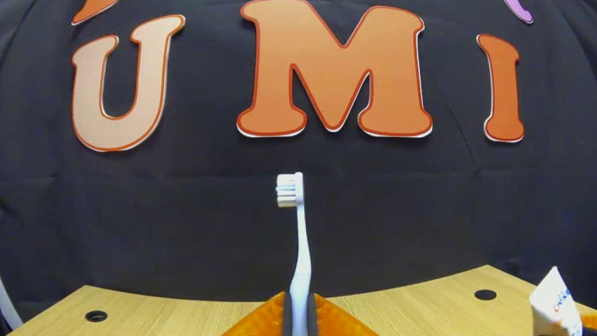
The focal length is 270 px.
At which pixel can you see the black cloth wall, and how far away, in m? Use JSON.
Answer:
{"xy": [430, 209], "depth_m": 0.548}

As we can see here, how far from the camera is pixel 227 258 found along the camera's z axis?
1.699 ft

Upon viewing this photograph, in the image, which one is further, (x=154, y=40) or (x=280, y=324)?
(x=154, y=40)

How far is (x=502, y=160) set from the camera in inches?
21.70

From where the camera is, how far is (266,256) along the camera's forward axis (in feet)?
1.729

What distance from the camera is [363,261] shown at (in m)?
0.551

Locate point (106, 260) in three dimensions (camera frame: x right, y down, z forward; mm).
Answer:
(-475, 252, 487)

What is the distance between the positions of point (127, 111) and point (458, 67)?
2.465 ft

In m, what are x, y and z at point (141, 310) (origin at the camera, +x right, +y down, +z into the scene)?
(-0.366, 0.371, 0.446)

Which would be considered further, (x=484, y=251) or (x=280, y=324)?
(x=484, y=251)

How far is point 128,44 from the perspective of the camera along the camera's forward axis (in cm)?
43.3

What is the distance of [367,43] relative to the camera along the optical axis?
0.482m

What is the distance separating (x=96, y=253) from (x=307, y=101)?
64.3cm

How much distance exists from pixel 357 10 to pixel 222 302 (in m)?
0.817

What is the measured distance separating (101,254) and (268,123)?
1.774 feet

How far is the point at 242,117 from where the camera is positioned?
0.476 meters

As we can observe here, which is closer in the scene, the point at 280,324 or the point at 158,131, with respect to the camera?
the point at 280,324

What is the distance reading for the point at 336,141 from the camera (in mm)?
504

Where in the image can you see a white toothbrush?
[304,261]
